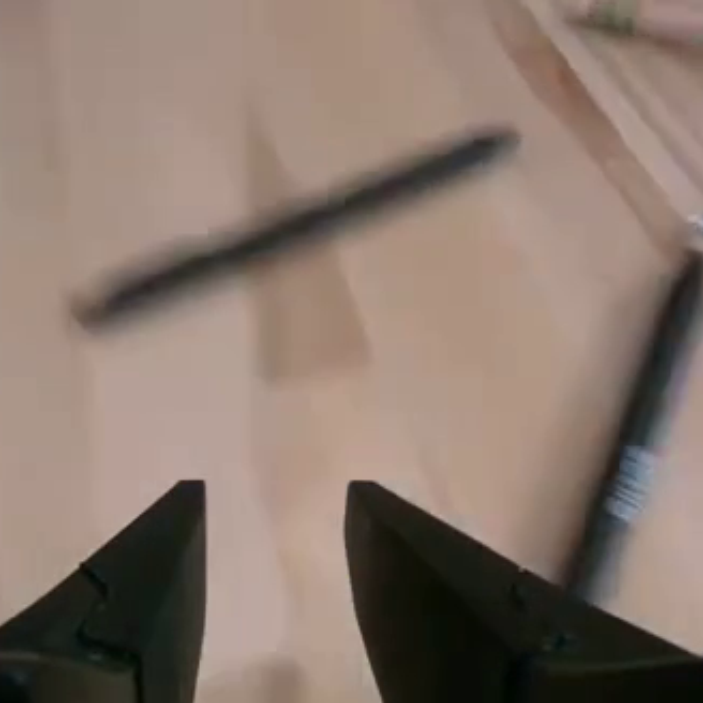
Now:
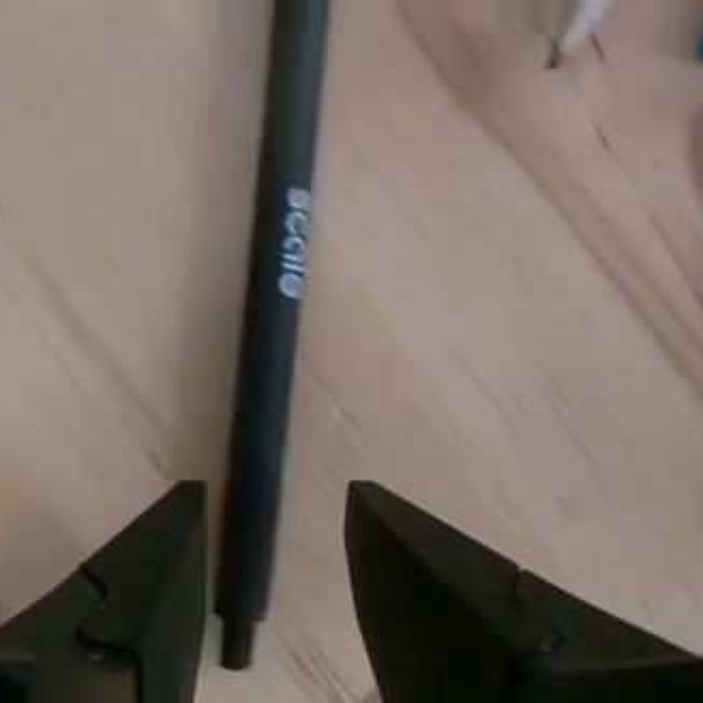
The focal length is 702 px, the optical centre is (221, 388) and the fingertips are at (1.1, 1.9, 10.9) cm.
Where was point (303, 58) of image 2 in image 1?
[661, 372]
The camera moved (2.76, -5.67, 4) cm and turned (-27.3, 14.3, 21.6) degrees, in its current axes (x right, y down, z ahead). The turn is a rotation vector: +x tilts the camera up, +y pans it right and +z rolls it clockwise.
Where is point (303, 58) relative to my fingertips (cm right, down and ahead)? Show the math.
Match in image 1: (661, 372)
Lens distortion: small
Without the rotation = (661, 372) rotated by (27.3, -14.3, -21.6) degrees = (400, -114)
Disparity in y = -114 - 58 = -172 px
Pixels from centre = -114 - 388 = -502 px
Depth = (focal length · move down - pixels from centre · move ahead) / disparity = (702 · (-5.67) - (-502) · 4) / (-172) = (-3980.34 - (-2008)) / (-172) = -1972.34 / (-172) = 11.5 cm
Right of the camera = (x - centre x) · depth / focal length = (303 - 221) · 11.5 / 702 = 1.3 cm
Down from the camera = (y - centre y) · depth / focal length = (58 - 388) · 11.5 / 702 = -5.4 cm
Offset = (right, down, depth) - fingertips = (1.3, -5.4, 11.5) - (1.1, 1.9, 10.9) = (0.2, -7.3, 0.6) cm
Between the fingers? no
